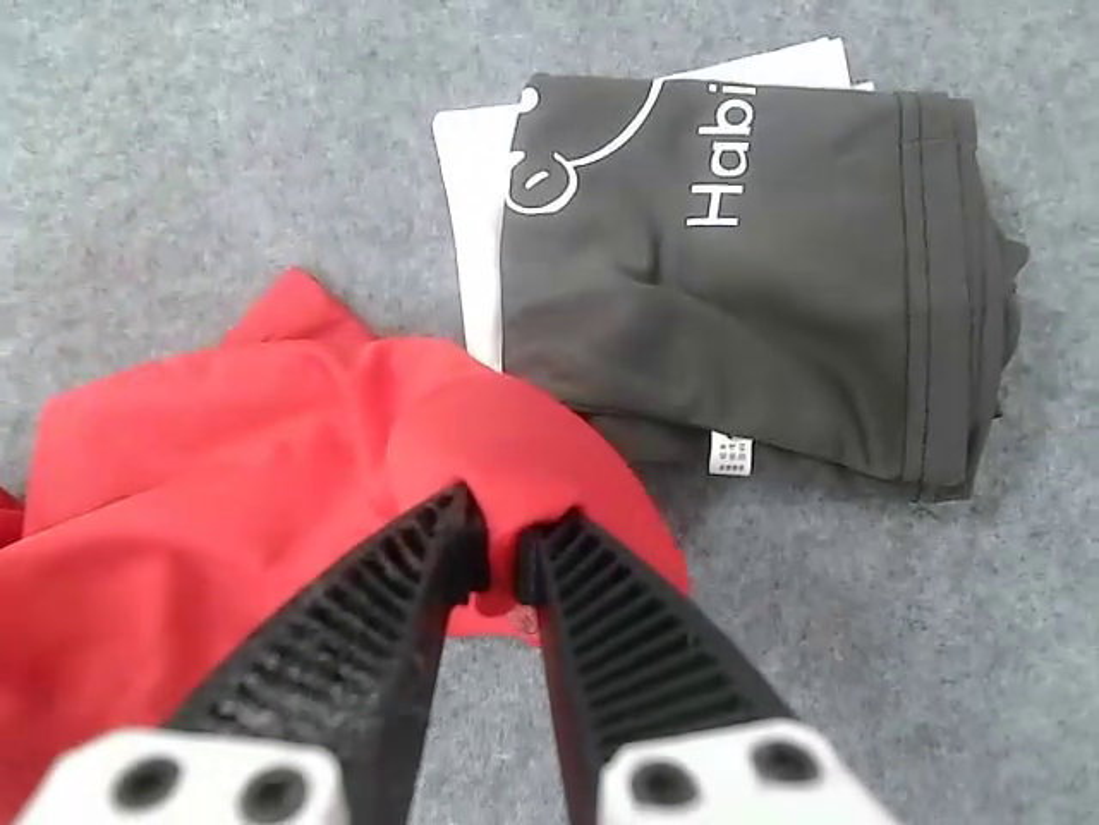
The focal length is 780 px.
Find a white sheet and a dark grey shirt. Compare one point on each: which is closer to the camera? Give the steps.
White sheet: pixel (464, 207), depth: about 30.8 cm
Dark grey shirt: pixel (756, 275), depth: about 27.7 cm
Depths: 27.7 < 30.8
Closer to the camera: dark grey shirt
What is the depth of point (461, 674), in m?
0.278
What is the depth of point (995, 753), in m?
0.268
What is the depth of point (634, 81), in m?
0.293
